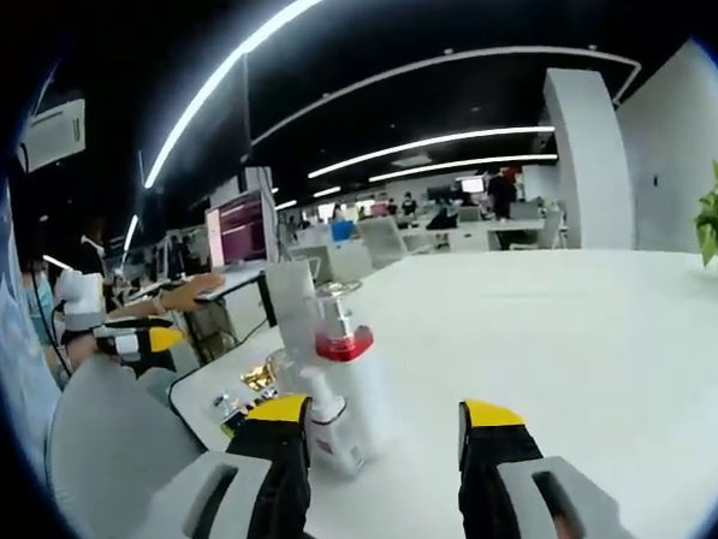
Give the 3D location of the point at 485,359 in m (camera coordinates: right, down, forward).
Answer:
(0.177, 0.126, 0.312)

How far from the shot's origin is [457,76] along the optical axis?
2.583m

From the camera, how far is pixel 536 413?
184mm

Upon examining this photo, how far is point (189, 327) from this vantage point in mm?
1368

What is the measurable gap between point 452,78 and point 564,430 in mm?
3958

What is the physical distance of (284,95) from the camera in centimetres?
283.4

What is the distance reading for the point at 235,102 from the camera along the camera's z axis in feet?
1.726

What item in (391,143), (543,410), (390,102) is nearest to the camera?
(543,410)

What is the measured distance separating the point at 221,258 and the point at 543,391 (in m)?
0.959

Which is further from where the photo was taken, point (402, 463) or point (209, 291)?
point (209, 291)

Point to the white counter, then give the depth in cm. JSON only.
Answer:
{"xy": [557, 332], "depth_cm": 31.5}

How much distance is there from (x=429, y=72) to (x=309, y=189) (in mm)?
3770

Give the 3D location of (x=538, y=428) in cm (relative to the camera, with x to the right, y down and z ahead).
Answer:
(17.2, 15.5, 16.5)

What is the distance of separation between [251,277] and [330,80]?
318.6cm

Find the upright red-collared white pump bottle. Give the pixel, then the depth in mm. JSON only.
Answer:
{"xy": [345, 386], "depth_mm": 168}

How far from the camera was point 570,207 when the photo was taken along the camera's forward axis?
2.129 metres

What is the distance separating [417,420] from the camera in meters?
0.233

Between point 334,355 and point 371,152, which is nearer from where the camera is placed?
point 334,355

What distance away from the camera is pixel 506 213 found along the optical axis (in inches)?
134.40
